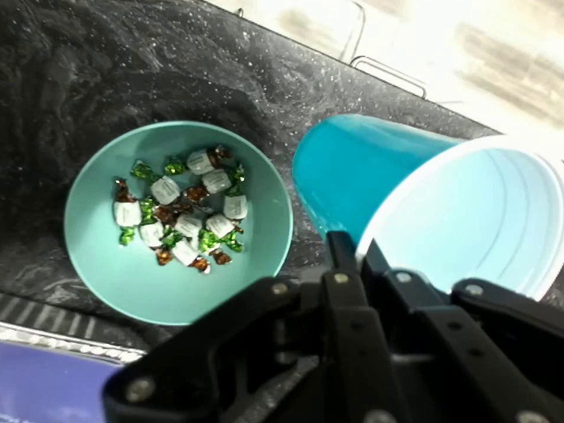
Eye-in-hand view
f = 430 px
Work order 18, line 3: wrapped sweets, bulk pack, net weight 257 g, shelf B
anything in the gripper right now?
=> A blue cup with a white inside, by its rim
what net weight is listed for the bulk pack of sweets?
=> The listed net weight is 257 g.
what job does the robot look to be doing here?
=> Handling a cup beside a bowl, maybe after pouring
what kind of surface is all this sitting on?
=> A dark, marbled countertop
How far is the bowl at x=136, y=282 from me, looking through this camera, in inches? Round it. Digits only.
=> 15
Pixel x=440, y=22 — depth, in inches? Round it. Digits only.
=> 15
